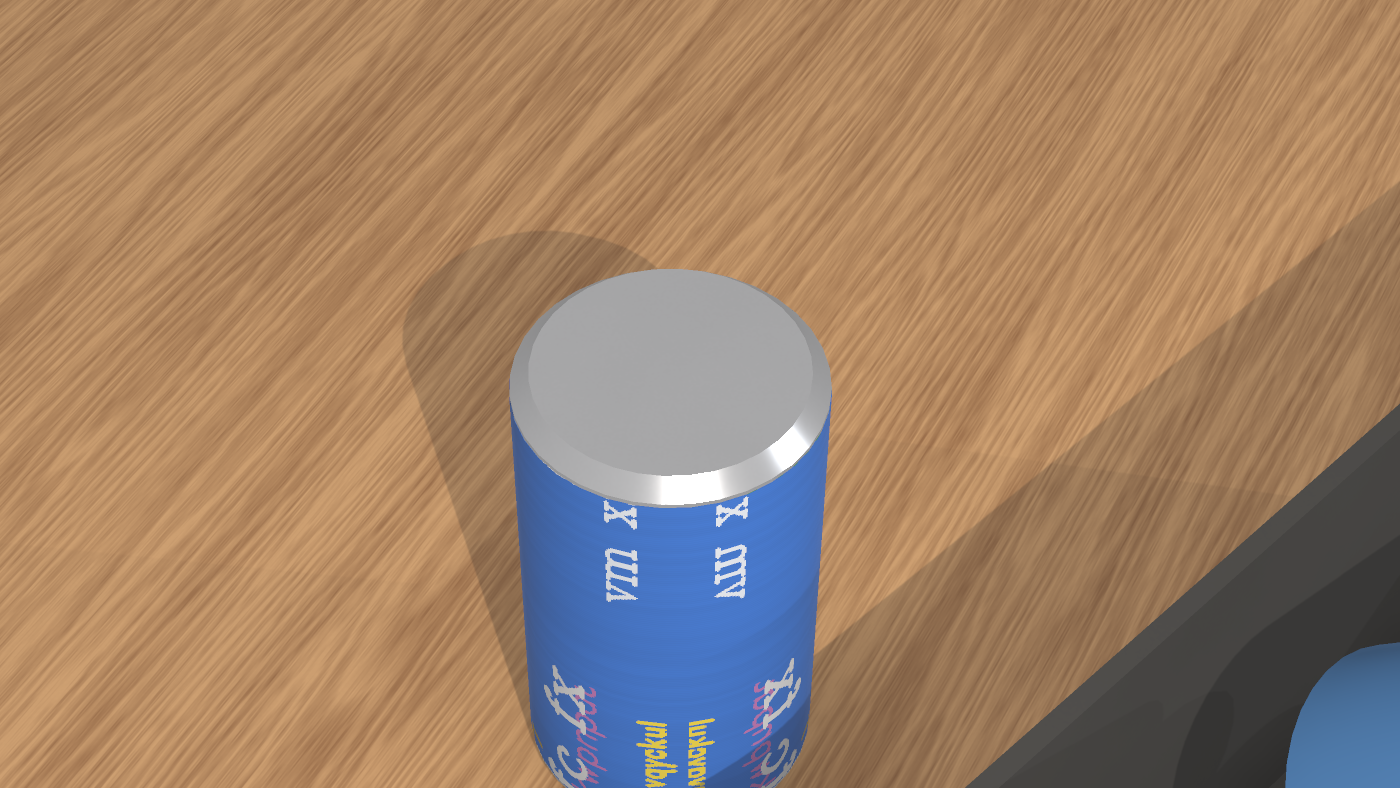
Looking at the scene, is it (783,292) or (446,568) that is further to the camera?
(783,292)

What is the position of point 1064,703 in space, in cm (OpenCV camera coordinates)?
(6.7, 5.6, 46.4)

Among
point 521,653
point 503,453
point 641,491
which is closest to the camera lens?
point 641,491

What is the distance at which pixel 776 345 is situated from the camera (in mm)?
522

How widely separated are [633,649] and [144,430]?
194mm

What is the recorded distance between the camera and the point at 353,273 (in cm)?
70.9

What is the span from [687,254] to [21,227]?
0.620 ft

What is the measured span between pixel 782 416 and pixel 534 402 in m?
0.050

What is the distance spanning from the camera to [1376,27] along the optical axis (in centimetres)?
78.6

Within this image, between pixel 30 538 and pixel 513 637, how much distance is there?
127 mm

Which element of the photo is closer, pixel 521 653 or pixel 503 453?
pixel 521 653

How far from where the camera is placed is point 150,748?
60.0 centimetres

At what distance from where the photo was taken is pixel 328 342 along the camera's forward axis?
2.265 feet

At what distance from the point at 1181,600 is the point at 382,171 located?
0.332 meters

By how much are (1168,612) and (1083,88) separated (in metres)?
0.317

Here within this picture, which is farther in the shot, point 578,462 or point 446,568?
point 446,568

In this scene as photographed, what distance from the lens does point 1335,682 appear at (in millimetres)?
462

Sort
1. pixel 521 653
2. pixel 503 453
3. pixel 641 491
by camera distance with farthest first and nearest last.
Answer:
pixel 503 453, pixel 521 653, pixel 641 491

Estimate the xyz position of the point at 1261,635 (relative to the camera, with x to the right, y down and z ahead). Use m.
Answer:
(0.115, 0.049, 0.519)

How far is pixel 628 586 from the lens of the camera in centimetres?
51.8

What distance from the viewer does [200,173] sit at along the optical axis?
0.736 m

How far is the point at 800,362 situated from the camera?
51.9 cm

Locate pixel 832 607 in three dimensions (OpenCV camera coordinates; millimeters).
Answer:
(33, 53, 630)
